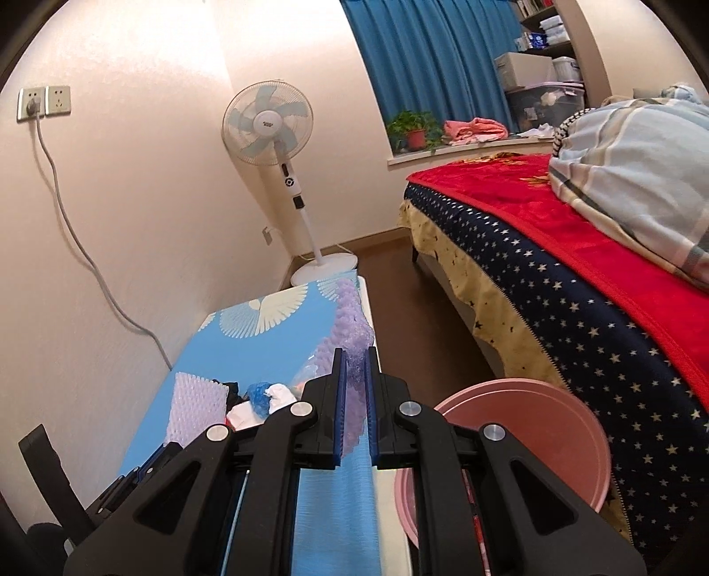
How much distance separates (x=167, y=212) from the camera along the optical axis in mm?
611

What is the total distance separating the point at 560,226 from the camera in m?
0.308

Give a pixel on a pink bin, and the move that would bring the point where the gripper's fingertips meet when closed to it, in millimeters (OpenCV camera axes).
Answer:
(550,432), offset (262, 152, 128)

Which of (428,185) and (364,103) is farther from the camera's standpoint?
(364,103)

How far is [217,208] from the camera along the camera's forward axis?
91.0 cm

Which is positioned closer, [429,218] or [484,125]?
[429,218]

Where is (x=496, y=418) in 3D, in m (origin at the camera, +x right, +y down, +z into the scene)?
(0.195, 0.175, 0.308)

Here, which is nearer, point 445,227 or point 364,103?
point 445,227

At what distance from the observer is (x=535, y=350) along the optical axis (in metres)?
0.325

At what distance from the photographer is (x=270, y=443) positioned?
0.063 metres

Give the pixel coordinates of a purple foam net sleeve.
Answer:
(347,337)

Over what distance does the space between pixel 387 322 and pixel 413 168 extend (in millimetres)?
973

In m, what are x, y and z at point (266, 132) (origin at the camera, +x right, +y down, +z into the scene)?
(-0.391, -0.713, 1.030)

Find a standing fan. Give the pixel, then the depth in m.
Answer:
(270, 129), 1.024 m

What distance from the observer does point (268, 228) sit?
4.622ft

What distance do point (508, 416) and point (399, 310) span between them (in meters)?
0.835

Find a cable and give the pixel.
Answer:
[93, 267]

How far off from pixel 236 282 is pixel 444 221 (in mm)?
742

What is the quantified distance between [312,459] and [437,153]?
1.690 meters

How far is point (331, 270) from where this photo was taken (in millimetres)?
1429

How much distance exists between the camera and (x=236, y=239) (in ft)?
3.364
